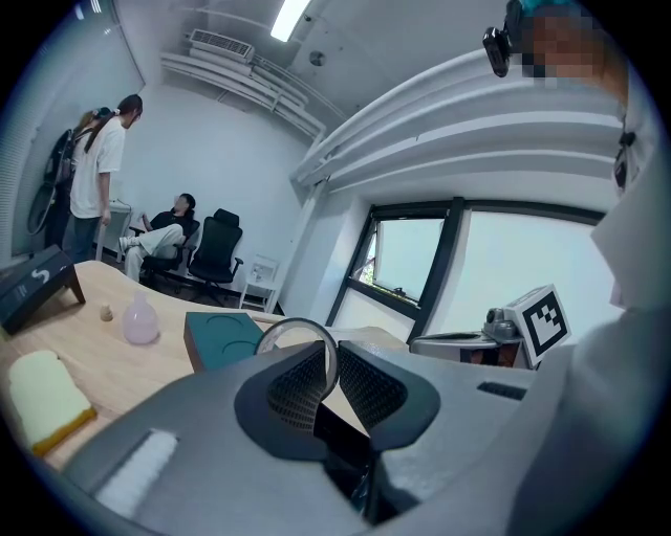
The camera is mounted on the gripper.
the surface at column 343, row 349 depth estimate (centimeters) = 9.1
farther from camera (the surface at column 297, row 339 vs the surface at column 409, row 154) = surface at column 409, row 154
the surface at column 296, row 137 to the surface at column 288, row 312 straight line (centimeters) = 271.8
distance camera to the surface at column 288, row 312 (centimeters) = 205.2
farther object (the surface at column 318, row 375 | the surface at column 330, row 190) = surface at column 330, row 190
